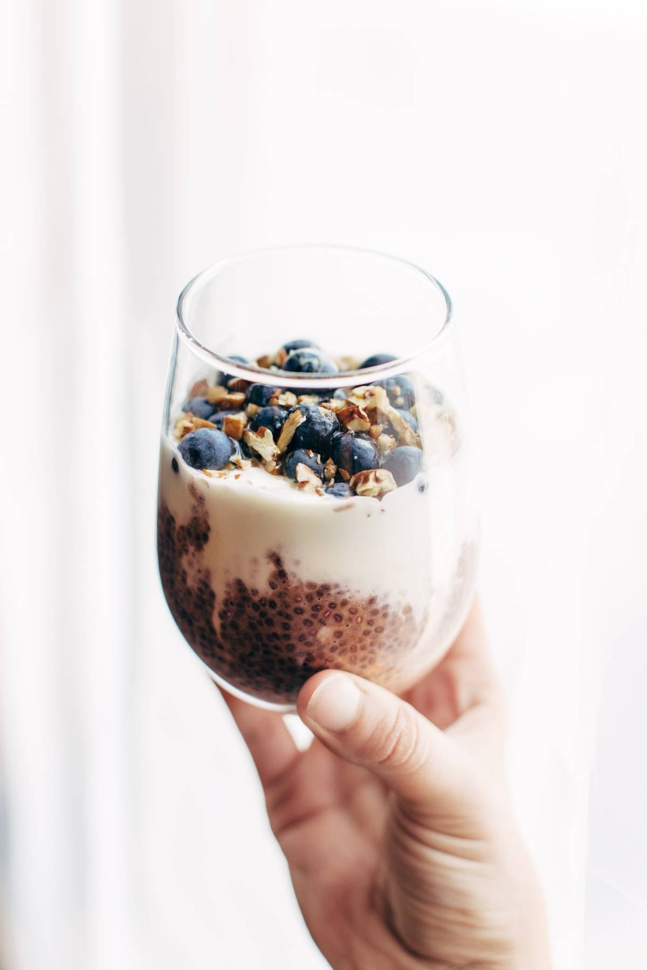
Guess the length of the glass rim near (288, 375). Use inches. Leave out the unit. 2.8
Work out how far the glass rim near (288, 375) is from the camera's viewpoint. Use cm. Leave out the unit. 34.2
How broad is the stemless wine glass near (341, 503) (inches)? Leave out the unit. 3.2
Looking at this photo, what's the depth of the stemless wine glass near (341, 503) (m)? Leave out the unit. 0.346
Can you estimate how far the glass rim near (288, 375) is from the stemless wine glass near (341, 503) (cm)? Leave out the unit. 3.5
